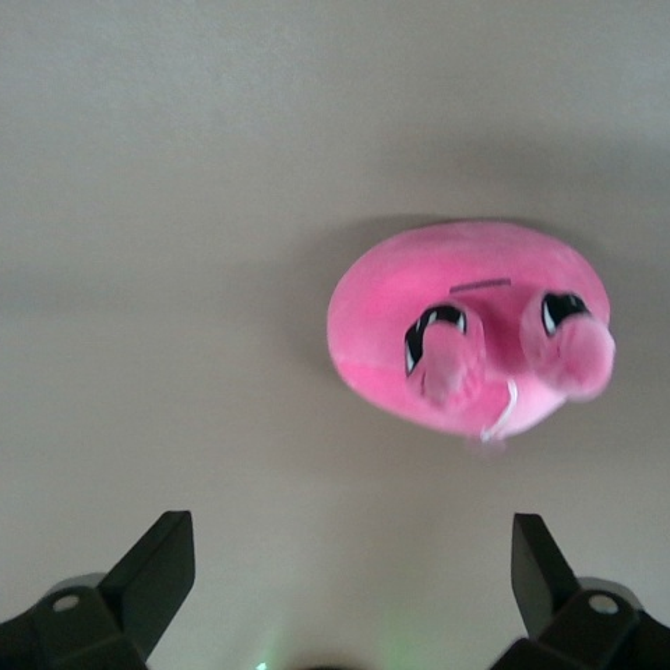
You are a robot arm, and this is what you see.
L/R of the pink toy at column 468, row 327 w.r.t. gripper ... Right.
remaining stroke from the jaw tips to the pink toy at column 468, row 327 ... 109 millimetres.
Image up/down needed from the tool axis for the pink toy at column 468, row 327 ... Up.
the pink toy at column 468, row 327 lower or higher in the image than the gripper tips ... Higher.
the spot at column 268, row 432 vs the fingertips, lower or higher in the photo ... Higher.
